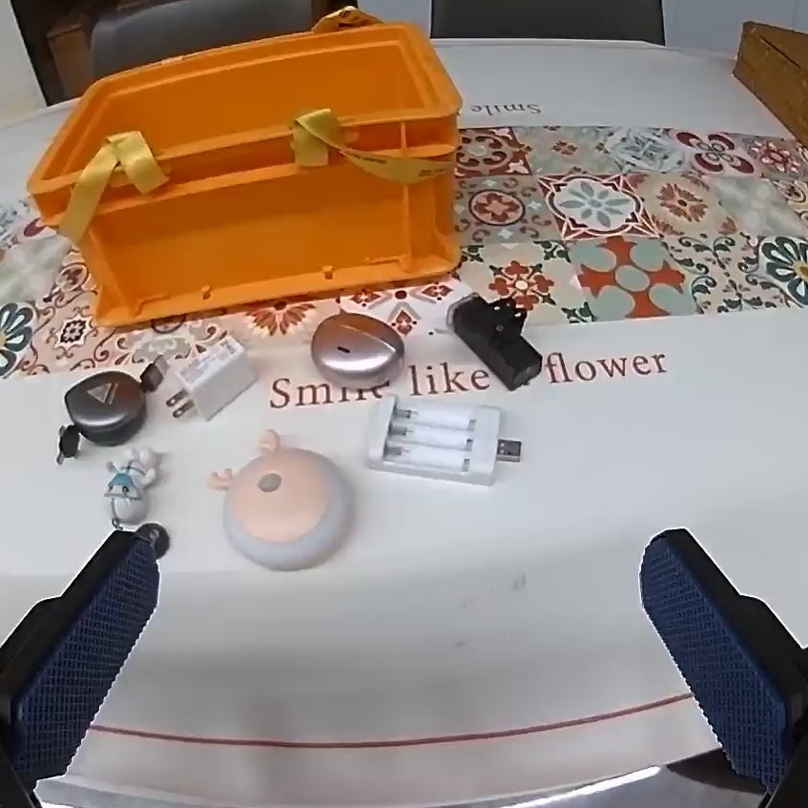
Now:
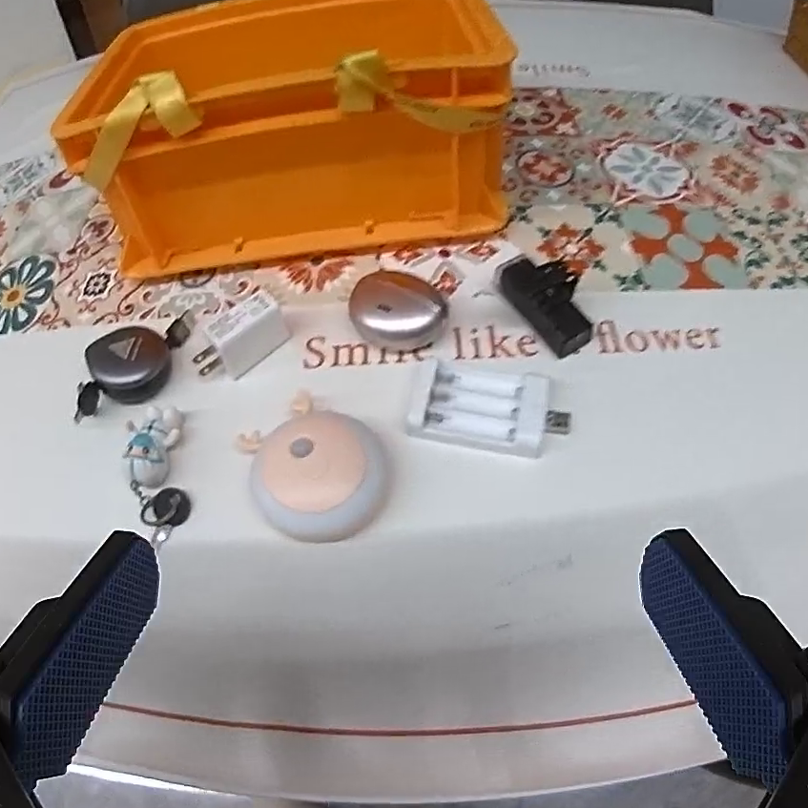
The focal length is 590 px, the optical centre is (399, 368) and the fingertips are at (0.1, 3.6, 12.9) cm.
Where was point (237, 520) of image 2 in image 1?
[211, 552]
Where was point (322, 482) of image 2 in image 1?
[290, 515]
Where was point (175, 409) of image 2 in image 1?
[150, 450]
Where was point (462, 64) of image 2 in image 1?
[410, 117]
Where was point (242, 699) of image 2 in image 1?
[223, 718]
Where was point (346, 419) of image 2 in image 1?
[311, 455]
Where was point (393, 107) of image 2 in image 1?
[346, 160]
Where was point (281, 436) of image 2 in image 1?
[251, 472]
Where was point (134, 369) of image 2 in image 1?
[112, 413]
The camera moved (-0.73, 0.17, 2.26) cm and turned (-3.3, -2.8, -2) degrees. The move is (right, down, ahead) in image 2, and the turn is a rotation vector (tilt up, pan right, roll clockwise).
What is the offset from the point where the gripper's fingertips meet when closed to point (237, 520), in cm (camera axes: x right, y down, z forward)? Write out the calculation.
In image 1: (211, 552)
Lens distortion: too large to triangulate
Depth ≈ 30.7 cm
Right of the camera ≈ -8.9 cm
Down from the camera ≈ 8.3 cm
From the fingertips = (right, down, depth) − fingertips = (-8.9, 8.3, 30.7) − (0.1, 3.6, 12.9) = (-9.0, 4.7, 17.8) cm
Would the fingertips close on that exact spot? no
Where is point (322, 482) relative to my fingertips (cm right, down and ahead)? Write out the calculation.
In image 1: (290, 515)
Lens distortion: small
With the camera's turn undone = (290, 515) rotated by (3.3, 2.8, 2) degrees = (316, 475)
Shift in y = 475 − 482 = -7 px, too small to triangulate
Depth ≈ 28.2 cm
Right of the camera ≈ -3.8 cm
Down from the camera ≈ 5.6 cm
From the fingertips = (right, down, depth) − fingertips = (-3.8, 5.6, 28.2) − (0.1, 3.6, 12.9) = (-3.9, 2.0, 15.3) cm
Would the fingertips close on that exact spot? no
